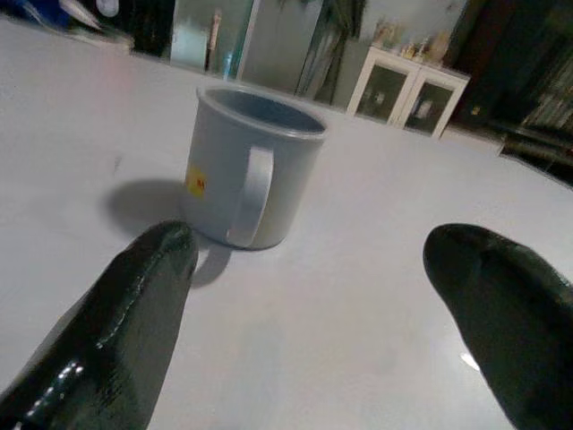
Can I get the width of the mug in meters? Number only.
0.071
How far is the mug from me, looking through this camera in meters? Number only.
0.184
